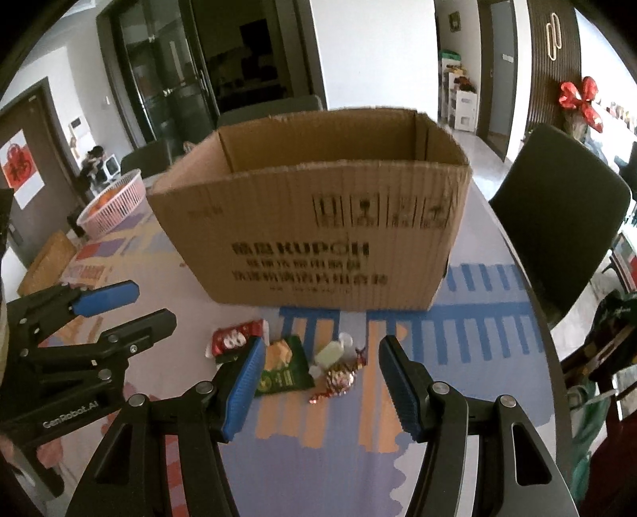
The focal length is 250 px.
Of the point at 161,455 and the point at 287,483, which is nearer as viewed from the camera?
the point at 161,455

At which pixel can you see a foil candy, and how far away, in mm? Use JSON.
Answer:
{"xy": [339, 379], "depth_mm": 177}

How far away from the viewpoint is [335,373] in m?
0.181

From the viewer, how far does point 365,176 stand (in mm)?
120

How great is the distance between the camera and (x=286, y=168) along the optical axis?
12.3cm

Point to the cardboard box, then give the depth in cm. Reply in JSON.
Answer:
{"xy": [311, 239], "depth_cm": 16.2}

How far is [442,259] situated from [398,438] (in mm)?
140

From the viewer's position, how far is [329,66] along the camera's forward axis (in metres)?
0.901

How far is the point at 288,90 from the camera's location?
1234 millimetres

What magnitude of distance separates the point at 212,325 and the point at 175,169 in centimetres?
16.5

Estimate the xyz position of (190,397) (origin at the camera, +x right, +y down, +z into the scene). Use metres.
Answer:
(-0.045, 0.042, 0.067)

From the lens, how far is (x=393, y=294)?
201 mm

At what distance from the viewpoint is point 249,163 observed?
26.7 centimetres

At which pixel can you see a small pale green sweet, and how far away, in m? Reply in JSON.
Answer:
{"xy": [332, 352], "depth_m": 0.200}

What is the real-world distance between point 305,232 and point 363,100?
1252 mm

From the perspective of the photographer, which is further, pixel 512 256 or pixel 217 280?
pixel 512 256

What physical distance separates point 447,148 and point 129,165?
1.103m

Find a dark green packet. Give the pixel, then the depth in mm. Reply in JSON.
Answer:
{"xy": [282, 372], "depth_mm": 194}

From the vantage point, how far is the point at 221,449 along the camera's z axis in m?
0.158

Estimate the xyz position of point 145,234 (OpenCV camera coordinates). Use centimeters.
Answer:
(-35.7, -7.9, 40.0)

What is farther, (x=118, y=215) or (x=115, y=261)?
(x=118, y=215)
